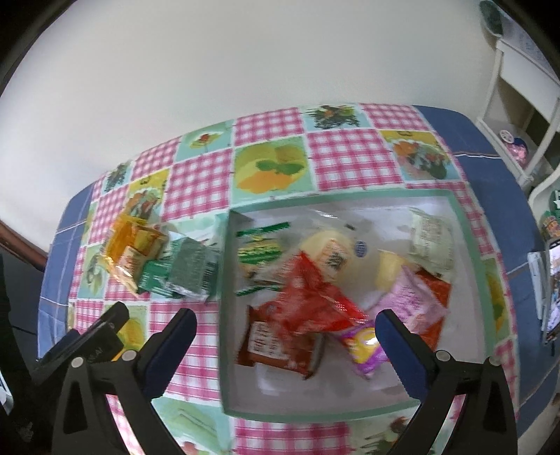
<question>What's the z-distance of point column 171, row 412 from the camera?</question>
<answer>Roughly 18.0 centimetres.</answer>
<question>Looking at this photo, what's the depth of point column 462, row 196?</question>
<answer>Roughly 23.4 centimetres.</answer>
<question>Okay, point column 277, row 96 versus point column 364, row 314: which one's closer to the camera?</question>
<answer>Point column 364, row 314.</answer>
<question>Estimate the depth separation of point column 185, row 244 relative to point column 387, row 338.</question>
<answer>Roughly 13.0 centimetres.</answer>
<question>Range to point column 418, row 149?</question>
<answer>Roughly 27.4 centimetres.</answer>
